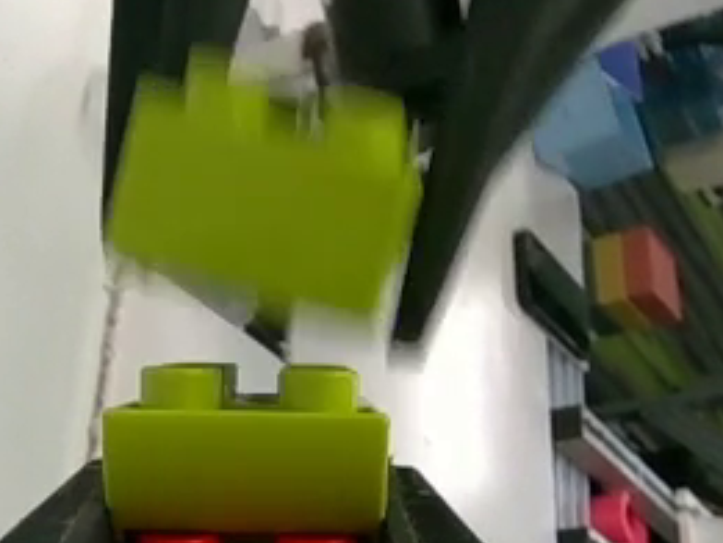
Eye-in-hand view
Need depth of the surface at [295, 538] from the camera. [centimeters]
12.1 cm
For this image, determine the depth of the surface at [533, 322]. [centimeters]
92.9 cm
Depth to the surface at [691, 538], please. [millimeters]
1073 mm
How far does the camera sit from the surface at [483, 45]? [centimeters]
12.6 cm
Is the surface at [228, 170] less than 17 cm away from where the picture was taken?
Yes
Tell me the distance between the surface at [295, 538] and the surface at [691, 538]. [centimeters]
103.5 cm
